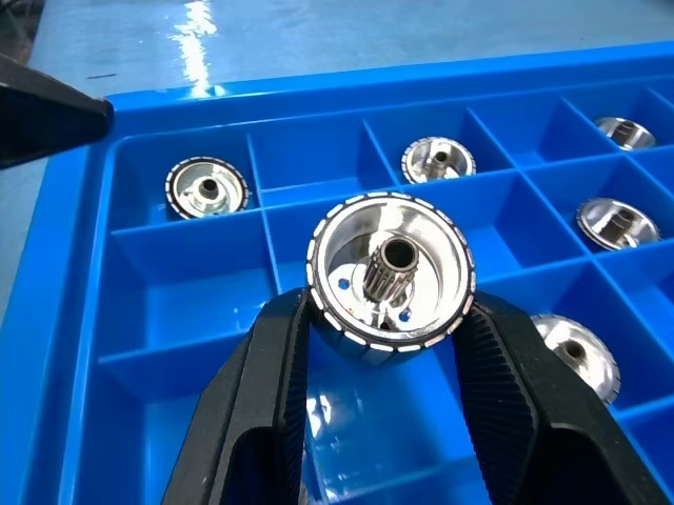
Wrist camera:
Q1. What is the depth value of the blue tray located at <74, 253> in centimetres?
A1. about 12.0 centimeters

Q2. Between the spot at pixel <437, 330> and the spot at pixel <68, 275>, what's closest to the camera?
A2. the spot at pixel <437, 330>

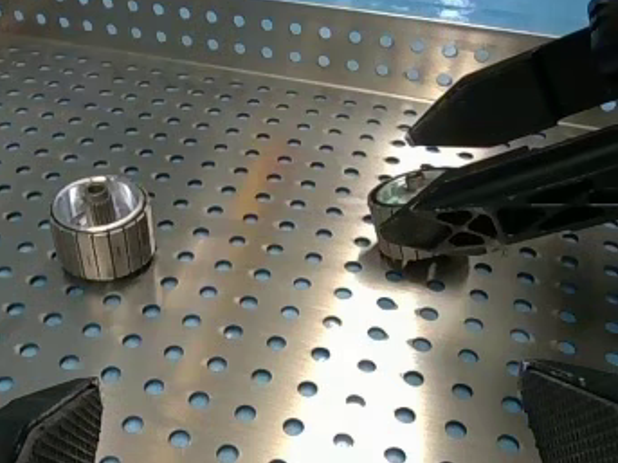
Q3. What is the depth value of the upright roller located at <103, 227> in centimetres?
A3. about 23.0 centimeters

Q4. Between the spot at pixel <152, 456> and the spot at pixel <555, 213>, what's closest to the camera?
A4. the spot at pixel <152, 456>

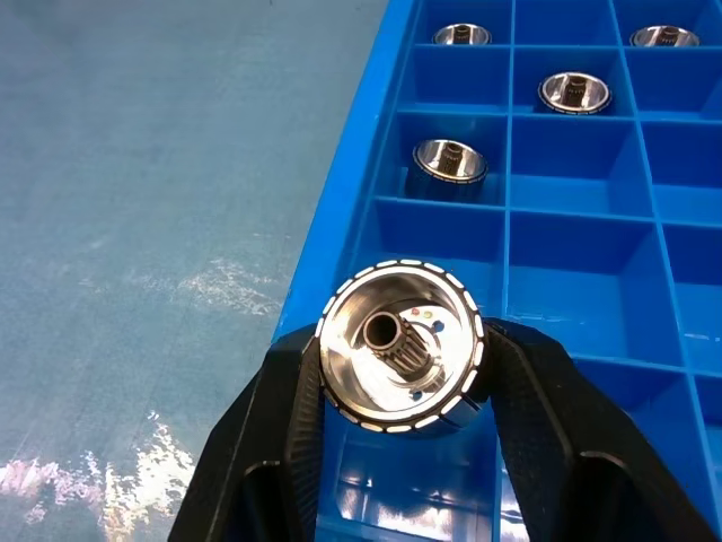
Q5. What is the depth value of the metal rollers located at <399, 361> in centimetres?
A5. about 9.5 centimeters

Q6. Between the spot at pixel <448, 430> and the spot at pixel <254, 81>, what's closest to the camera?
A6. the spot at pixel <448, 430>

